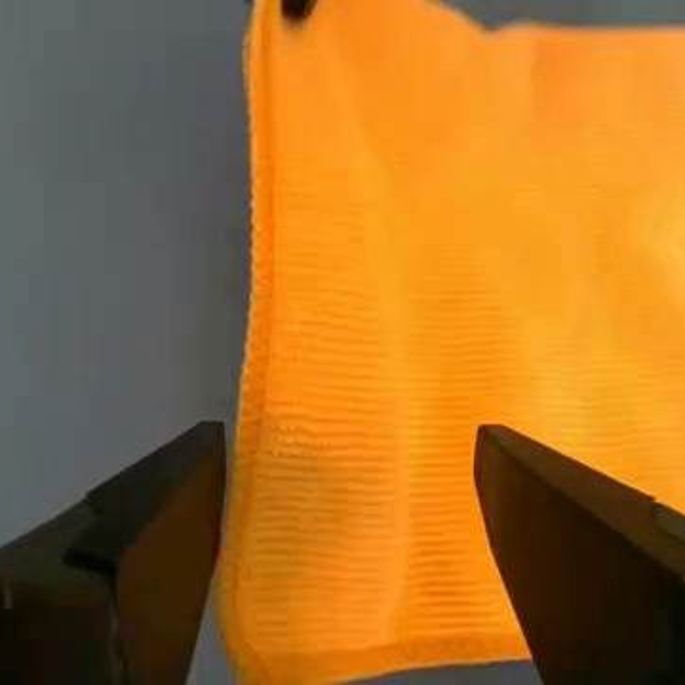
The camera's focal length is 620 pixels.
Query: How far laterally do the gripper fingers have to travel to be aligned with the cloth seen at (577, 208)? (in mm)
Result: right 70 millimeters
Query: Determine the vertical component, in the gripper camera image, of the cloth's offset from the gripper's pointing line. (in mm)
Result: up 31 millimeters
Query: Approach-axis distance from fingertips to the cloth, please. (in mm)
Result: approximately 79 millimeters
